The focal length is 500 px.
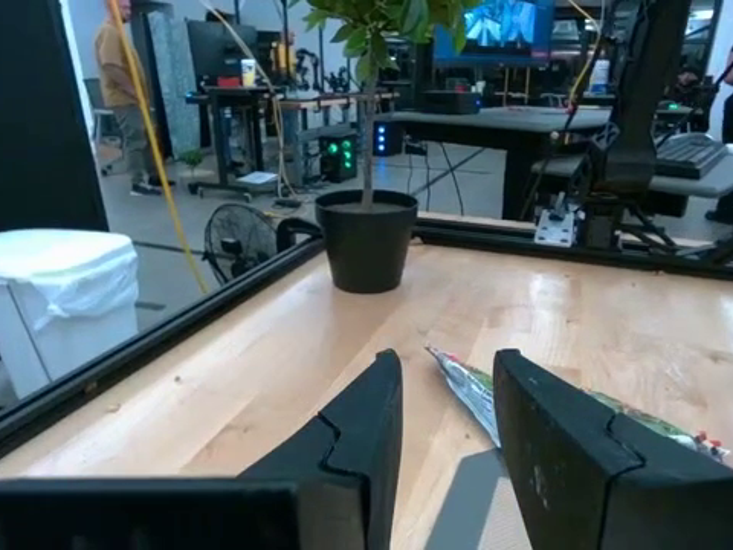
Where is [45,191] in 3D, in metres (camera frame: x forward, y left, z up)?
(2.075, 1.296, 0.337)

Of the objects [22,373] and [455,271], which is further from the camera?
[22,373]

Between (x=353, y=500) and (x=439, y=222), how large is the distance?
73.5cm

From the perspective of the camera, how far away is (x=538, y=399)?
7.8 centimetres

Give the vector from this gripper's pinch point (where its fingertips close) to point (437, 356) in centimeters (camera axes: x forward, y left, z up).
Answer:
(28.6, -4.0, -4.5)

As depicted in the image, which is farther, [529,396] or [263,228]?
[263,228]

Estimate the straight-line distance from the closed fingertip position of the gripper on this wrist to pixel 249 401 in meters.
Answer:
0.300

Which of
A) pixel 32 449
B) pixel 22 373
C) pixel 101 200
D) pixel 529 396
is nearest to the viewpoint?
pixel 529 396

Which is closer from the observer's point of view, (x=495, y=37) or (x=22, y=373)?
(x=495, y=37)

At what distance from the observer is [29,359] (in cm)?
148.2

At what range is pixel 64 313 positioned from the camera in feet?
4.463

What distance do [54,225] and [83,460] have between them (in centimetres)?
213.8

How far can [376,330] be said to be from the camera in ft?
1.580

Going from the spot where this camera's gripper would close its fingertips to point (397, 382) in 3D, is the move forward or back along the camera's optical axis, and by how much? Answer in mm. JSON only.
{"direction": "back", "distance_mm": 20}

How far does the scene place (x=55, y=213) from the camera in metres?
2.125

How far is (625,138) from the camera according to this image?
576 millimetres

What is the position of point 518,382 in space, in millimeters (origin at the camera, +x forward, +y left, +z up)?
(86, -27, -19)

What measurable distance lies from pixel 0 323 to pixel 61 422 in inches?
53.30

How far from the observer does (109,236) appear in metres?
1.545

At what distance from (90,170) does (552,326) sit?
2314 mm

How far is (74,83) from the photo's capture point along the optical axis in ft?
6.998

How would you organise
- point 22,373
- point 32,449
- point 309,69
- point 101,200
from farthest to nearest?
point 309,69
point 101,200
point 22,373
point 32,449

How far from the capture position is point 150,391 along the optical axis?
1.288ft

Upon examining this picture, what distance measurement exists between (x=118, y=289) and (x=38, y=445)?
1.239m

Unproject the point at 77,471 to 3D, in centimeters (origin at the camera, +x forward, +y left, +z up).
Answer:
(31.5, 17.9, -12.2)

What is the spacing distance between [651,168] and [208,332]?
546mm

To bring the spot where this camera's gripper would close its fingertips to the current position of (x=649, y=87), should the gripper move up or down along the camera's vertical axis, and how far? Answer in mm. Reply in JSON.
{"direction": "up", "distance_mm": 235}
